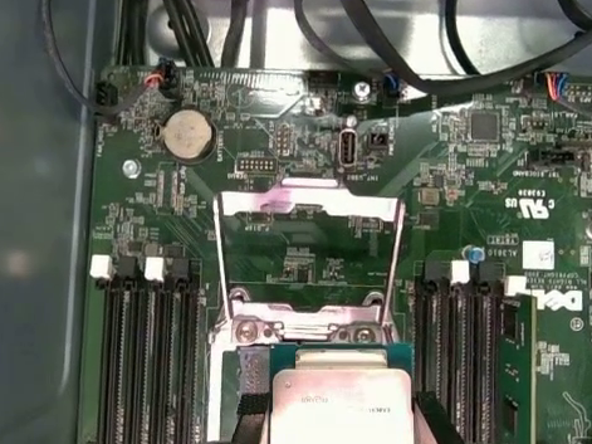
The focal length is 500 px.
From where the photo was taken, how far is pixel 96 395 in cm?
20.3

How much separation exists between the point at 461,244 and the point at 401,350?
64mm

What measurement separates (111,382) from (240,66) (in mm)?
145

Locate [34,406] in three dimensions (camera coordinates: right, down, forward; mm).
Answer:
(-91, 64, 177)

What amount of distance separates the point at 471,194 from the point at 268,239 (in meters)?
0.086

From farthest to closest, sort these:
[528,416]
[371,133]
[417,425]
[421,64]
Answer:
[421,64] → [371,133] → [528,416] → [417,425]

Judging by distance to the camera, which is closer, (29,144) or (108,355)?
(29,144)

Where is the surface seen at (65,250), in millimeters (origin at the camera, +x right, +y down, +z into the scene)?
(-89, 11, 196)

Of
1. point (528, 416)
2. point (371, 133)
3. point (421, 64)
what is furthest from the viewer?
point (421, 64)

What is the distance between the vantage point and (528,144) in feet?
0.667

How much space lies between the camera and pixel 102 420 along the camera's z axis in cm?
20.2

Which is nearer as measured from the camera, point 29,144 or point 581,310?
point 29,144

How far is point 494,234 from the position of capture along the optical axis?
0.202 metres

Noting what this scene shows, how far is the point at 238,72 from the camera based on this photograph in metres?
0.210

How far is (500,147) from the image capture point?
20.4 centimetres

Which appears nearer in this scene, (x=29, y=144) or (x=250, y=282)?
(x=29, y=144)

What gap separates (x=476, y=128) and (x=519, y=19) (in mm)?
61

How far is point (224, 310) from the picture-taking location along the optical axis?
20.1 centimetres

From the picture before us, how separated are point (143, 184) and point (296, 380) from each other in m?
0.105

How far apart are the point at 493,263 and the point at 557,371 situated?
0.057 metres

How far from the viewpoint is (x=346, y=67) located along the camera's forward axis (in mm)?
220

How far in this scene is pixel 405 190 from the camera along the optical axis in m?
0.204

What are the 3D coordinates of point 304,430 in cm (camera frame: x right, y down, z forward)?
(0.3, 6.2, 15.0)
